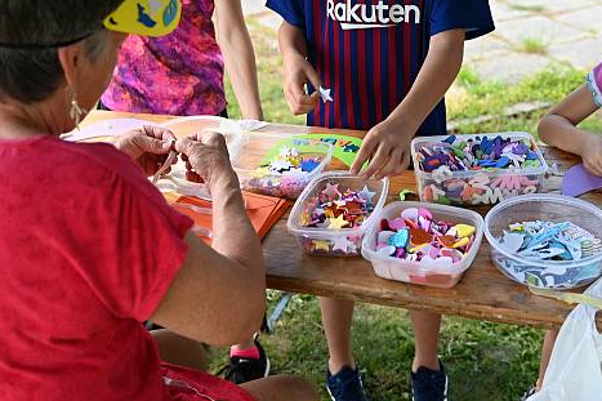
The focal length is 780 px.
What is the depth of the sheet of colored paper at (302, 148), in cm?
200.1
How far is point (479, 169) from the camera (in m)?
1.729
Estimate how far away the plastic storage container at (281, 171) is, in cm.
189.3
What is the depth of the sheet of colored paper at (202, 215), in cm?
173.0
